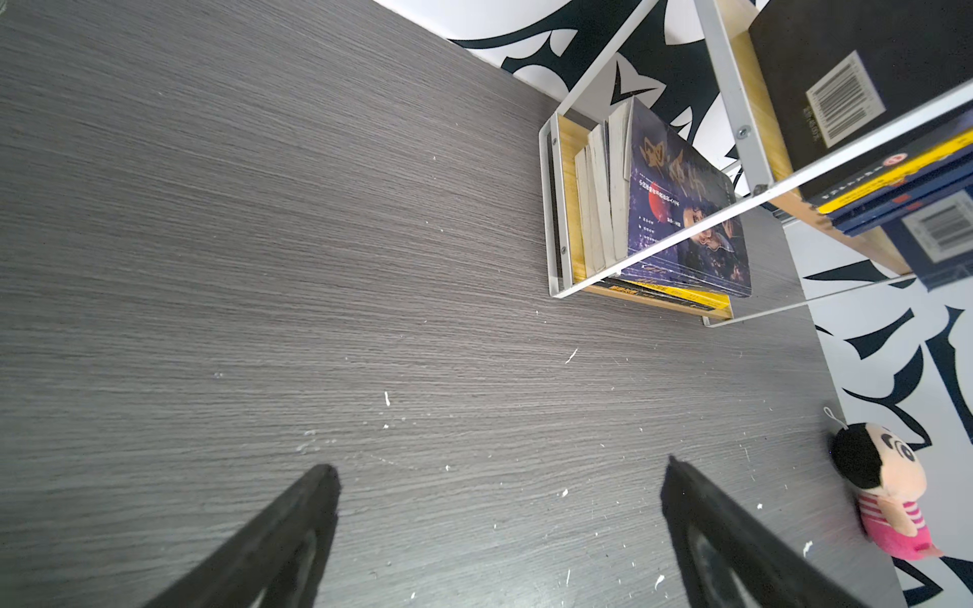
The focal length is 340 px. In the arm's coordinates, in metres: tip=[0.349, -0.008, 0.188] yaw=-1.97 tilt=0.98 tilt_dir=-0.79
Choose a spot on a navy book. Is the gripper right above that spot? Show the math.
Navy book: at (680, 188)
Going straight down, the gripper lands at: (373, 464)
Gap right in the image: about 0.253 m
Gap up in the image: about 0.239 m
Image right, in the arm's axes = (cos(yaw), sin(yaw)) = (cos(-1.97), sin(-1.97)) = (-0.389, -0.921)
Image up, in the arm's axes = (-sin(yaw), cos(yaw)) = (0.921, -0.389)
Move = gap right * image right + gap up * image up = 0.253 * (-0.389, -0.921) + 0.239 * (0.921, -0.389) = (0.122, -0.326) m
New position = tip + move = (0.349, -0.008) + (0.122, -0.326) = (0.471, -0.334) m
Distance to move = sqrt(0.122^2 + (-0.326)^2) = 0.348 m
Lined up (within 0.02 m)? 0.348 >= 0.02, so no
